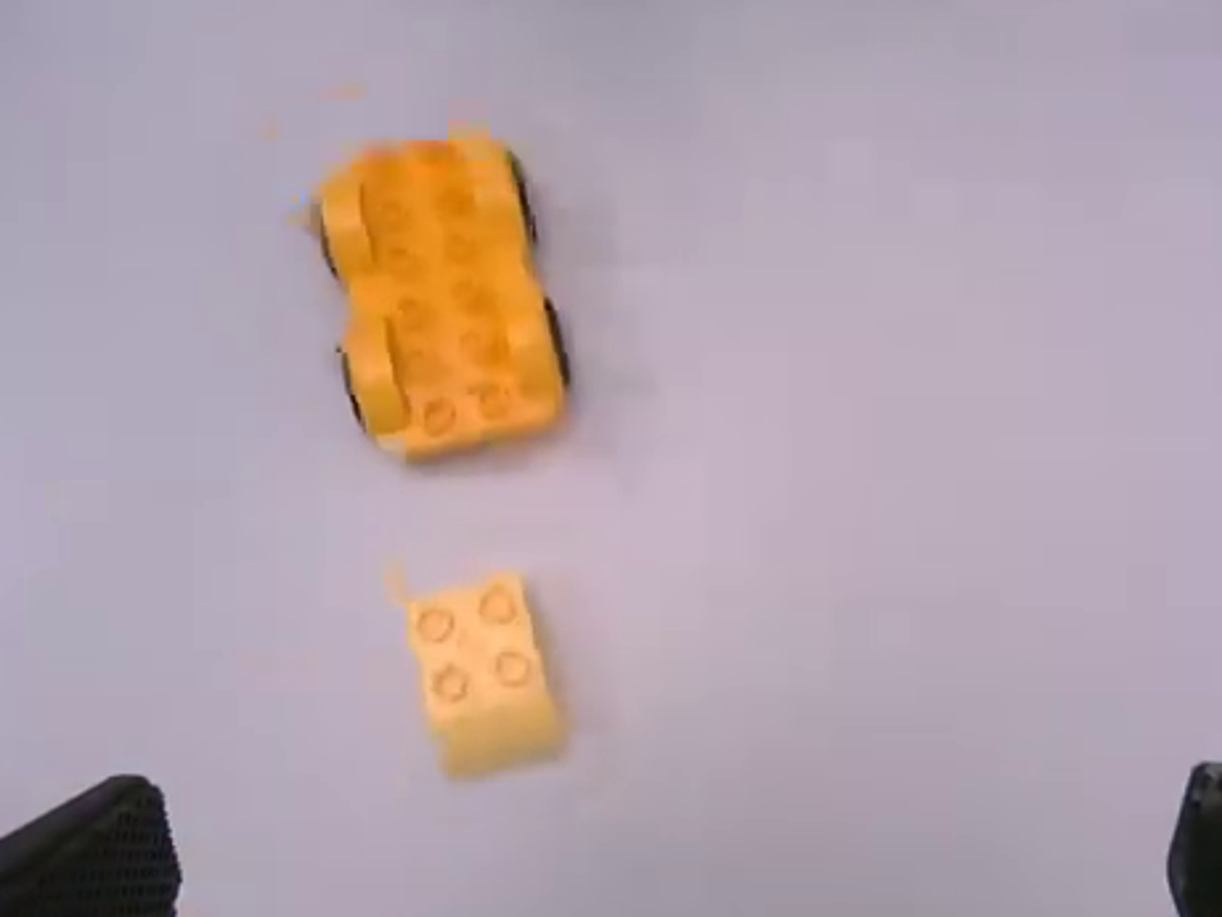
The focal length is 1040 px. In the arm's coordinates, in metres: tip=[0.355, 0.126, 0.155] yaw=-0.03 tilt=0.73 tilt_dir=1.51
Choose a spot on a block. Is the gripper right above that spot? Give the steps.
Block: at (491, 714)
Where the gripper would land: (655, 775)
Gap right in the picture: about -0.041 m
Gap up in the picture: about 0.016 m
Picture right, in the arm's axes = (cos(yaw), sin(yaw)) = (cos(-0.03), sin(-0.03)) = (1.000, -0.030)
Picture up, in the arm's axes = (-sin(yaw), cos(yaw)) = (0.030, 1.000)
Move = gap right * picture right + gap up * picture up = -0.041 * (1.000, -0.030) + 0.016 * (0.030, 1.000) = (-0.041, 0.017) m
New position = tip + move = (0.355, 0.126) + (-0.041, 0.017) = (0.314, 0.143) m
Length of the move = sqrt((-0.041)^2 + 0.017^2) = 0.044 m
Lined up (within 0.02 m)? 0.044 >= 0.02, so no
